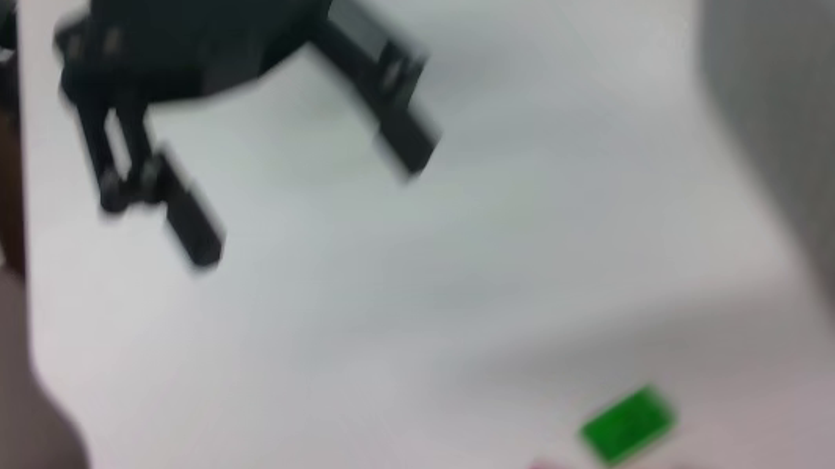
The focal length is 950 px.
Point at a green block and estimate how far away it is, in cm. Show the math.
Location: (641, 419)
Edge pixels: (593, 449), (666, 403)
Span in the image = sqrt((666 - 593)^2 + (449 - 403)^2) = 86 px
Real span: about 3.4 cm
Depth = focal length * real span / span in the image = 950 * 3.4 / 86 = 37.6 cm
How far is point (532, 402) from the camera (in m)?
0.375
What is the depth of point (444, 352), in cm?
39.6
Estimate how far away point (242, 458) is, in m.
0.389
